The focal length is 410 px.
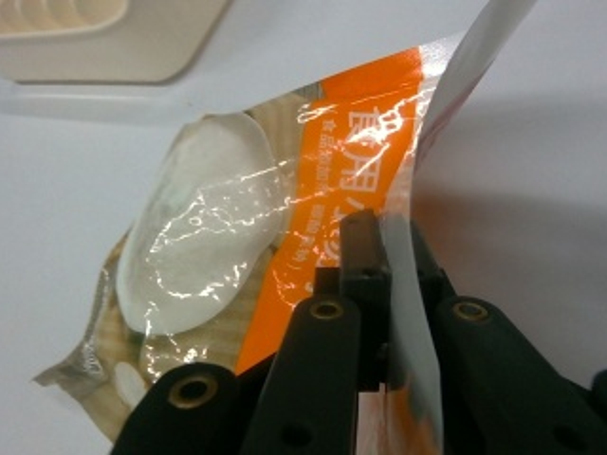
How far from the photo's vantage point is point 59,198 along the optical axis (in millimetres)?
266

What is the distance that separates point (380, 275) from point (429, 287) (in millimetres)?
10

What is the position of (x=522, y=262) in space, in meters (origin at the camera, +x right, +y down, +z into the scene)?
(0.076, 0.012, 0.137)

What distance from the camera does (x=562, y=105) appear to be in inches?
6.11

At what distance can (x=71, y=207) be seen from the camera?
0.843 feet

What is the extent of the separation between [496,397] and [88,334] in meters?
0.19

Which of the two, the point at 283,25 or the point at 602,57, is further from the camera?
the point at 283,25

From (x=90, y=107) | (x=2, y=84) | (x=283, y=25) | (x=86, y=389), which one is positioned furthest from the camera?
(x=2, y=84)

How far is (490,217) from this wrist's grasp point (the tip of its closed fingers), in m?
0.07

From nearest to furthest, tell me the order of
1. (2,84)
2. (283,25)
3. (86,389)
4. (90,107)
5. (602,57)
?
(602,57), (86,389), (283,25), (90,107), (2,84)

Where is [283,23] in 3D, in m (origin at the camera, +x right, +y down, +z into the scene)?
(-0.012, -0.125, 0.253)

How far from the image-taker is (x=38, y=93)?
345 mm

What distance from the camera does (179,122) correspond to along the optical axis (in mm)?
251

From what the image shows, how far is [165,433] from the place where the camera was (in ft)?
0.17

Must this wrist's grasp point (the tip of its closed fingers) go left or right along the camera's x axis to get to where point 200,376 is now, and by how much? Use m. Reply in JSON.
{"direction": "left", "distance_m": 0.032}

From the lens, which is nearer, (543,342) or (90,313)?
(543,342)

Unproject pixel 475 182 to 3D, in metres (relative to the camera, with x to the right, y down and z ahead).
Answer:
(0.067, -0.017, 0.157)

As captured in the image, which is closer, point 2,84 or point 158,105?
point 158,105

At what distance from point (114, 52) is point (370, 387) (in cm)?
24.6

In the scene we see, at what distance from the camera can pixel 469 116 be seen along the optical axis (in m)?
0.17

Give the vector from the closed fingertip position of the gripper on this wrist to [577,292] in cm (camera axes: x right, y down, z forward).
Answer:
(7.1, 1.5, 1.4)

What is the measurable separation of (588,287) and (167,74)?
0.25m

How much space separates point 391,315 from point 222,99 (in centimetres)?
19.8

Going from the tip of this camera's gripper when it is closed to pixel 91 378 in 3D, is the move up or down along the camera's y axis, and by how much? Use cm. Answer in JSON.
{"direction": "down", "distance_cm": 5.9}

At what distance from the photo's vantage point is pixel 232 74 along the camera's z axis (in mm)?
250

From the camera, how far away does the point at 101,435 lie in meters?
0.18

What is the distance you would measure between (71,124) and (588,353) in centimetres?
32.9
